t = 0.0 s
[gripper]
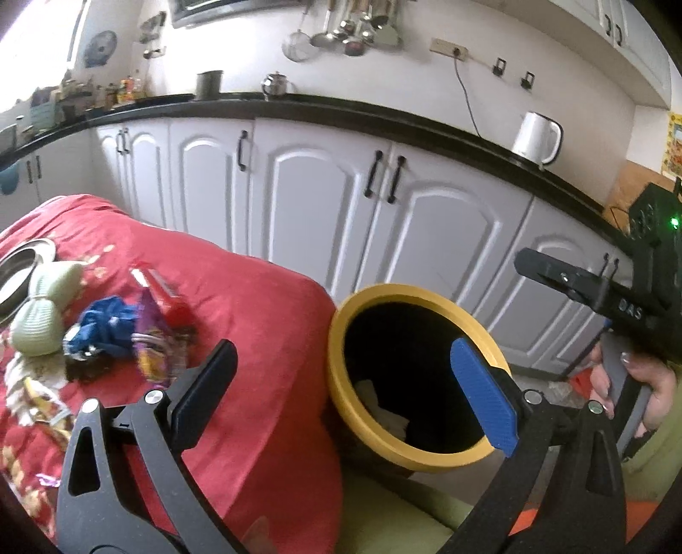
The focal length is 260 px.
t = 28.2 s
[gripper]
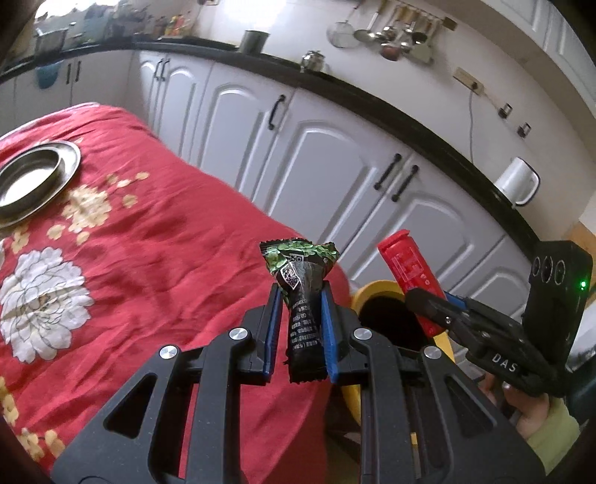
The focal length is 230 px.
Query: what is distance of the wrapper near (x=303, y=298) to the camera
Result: 10.3 cm
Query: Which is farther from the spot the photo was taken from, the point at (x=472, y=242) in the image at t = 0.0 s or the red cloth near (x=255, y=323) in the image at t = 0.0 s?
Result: the point at (x=472, y=242) in the image at t = 0.0 s
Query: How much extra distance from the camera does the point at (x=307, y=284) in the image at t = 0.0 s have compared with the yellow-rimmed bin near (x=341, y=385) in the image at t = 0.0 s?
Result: 7.7 cm
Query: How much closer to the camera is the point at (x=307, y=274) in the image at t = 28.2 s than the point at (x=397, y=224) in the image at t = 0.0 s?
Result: 59.2 cm
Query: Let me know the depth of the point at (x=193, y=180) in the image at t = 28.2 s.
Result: 27.2 cm
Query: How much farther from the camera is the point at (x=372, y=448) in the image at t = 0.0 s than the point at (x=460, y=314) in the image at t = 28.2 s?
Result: 7.7 cm
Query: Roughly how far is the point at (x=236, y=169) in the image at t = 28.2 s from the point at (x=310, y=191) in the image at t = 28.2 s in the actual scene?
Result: 32.5 cm
